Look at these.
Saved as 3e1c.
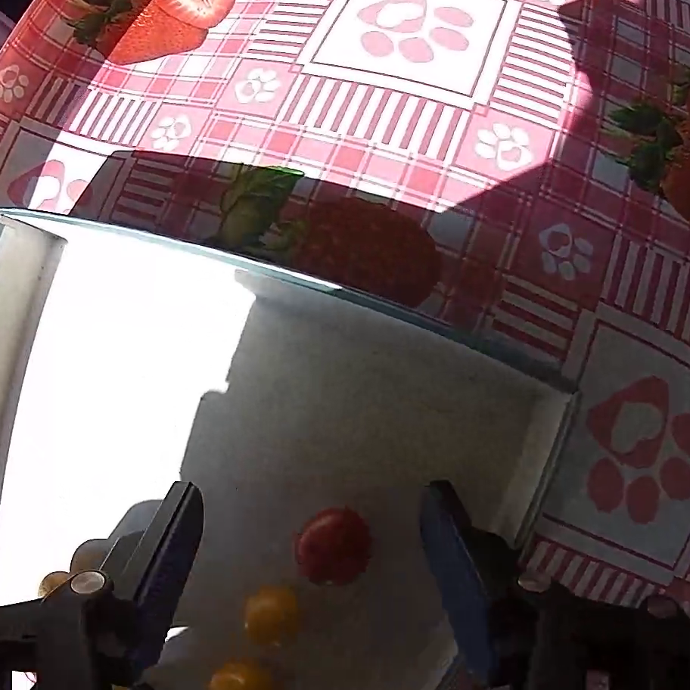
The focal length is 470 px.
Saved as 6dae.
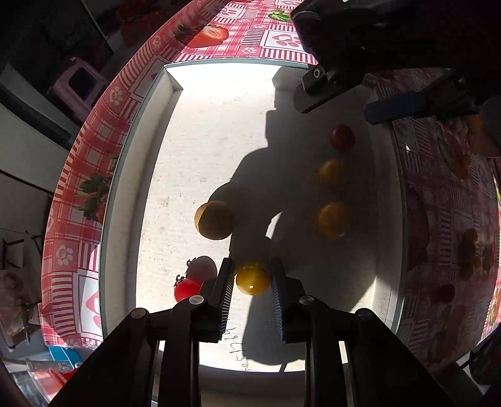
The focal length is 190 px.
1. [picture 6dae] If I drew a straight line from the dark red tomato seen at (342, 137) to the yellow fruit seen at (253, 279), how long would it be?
Approximately 12.7 cm.
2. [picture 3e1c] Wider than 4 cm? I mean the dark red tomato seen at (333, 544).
No.
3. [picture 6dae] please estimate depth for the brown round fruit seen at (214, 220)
11.7 cm, roughly.
